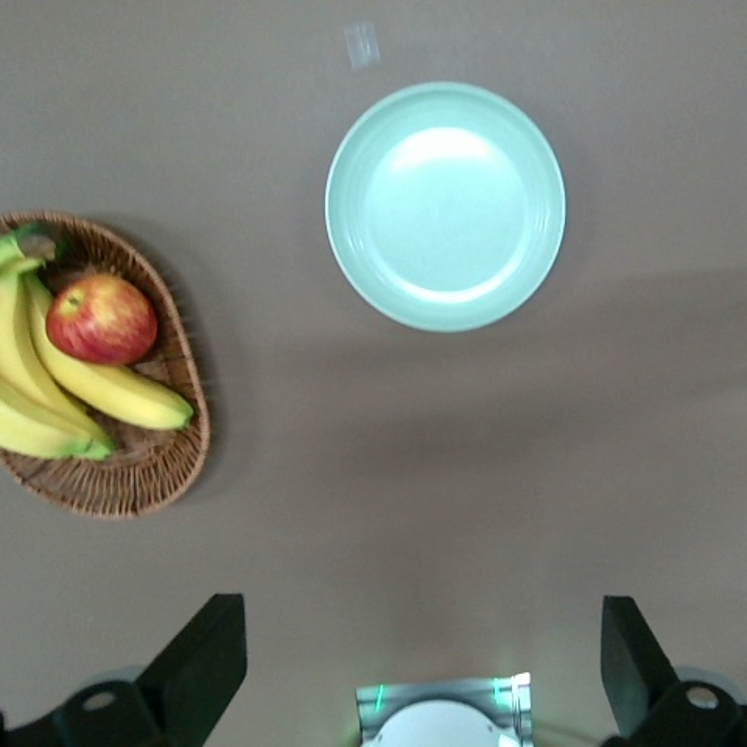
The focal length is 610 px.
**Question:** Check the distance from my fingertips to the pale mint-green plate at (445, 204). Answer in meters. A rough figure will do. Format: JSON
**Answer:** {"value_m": 0.41}

